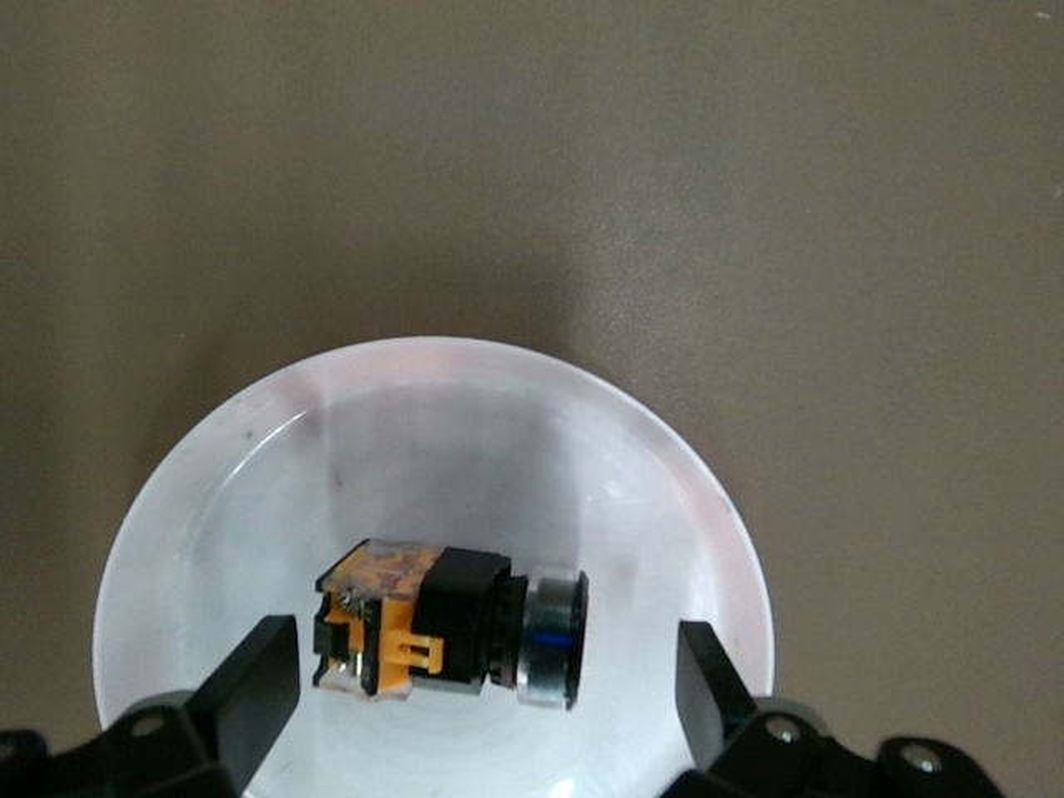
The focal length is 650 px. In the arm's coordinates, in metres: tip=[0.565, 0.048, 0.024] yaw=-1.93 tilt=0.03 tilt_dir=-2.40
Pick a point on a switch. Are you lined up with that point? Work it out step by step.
Switch: pixel (451, 629)
Where the gripper would land: (493, 635)
Error right in the picture ≈ -0.010 m
Error up in the picture ≈ 0.006 m
Picture right, in the arm's axes = (cos(yaw), sin(yaw)) = (cos(-1.93), sin(-1.93)) = (-0.352, -0.936)
Picture up, in the arm's axes = (-sin(yaw), cos(yaw)) = (0.936, -0.352)
Move = error right * picture right + error up * picture up = -0.010 * (-0.352, -0.936) + 0.006 * (0.936, -0.352) = (0.009, 0.007) m
Target = tip + move = (0.565, 0.048) + (0.009, 0.007) = (0.574, 0.055) m
Distance to move = sqrt(0.009^2 + 0.007^2) = 0.011 m
Lined up (within 0.02 m)? 0.011 < 0.02, so yes
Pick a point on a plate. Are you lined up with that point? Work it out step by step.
Plate: pixel (467, 433)
Where the gripper would land: (493, 635)
Error right in the picture ≈ -0.007 m
Error up in the picture ≈ 0.048 m
Picture right, in the arm's axes = (cos(yaw), sin(yaw)) = (cos(-1.93), sin(-1.93)) = (-0.352, -0.936)
Picture up, in the arm's axes = (-sin(yaw), cos(yaw)) = (0.936, -0.352)
Move = error right * picture right + error up * picture up = -0.007 * (-0.352, -0.936) + 0.048 * (0.936, -0.352) = (0.047, -0.010) m
Target = tip + move = (0.565, 0.048) + (0.047, -0.010) = (0.612, 0.038) m
Distance to move = sqrt(0.047^2 + (-0.010)^2) = 0.048 m
Lined up (within 0.02 m)? 0.048 >= 0.02, so no
